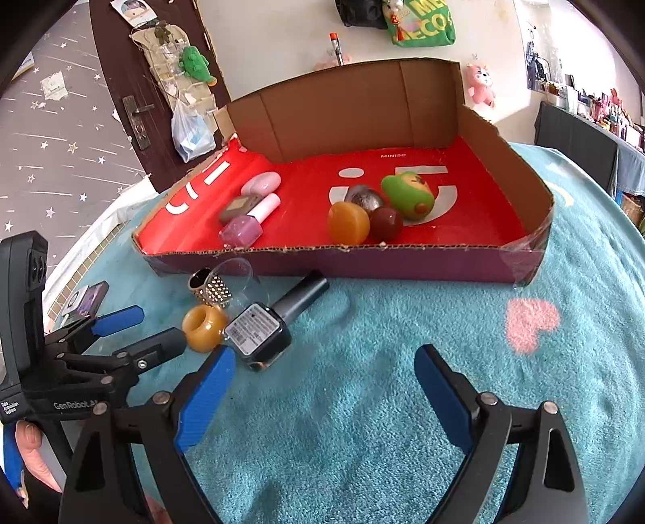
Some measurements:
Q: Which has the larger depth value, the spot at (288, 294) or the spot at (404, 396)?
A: The spot at (288, 294).
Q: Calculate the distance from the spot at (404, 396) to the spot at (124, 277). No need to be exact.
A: 387 mm.
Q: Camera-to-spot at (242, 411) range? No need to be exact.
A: 126 mm.
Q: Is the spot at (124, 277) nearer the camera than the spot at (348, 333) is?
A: No.
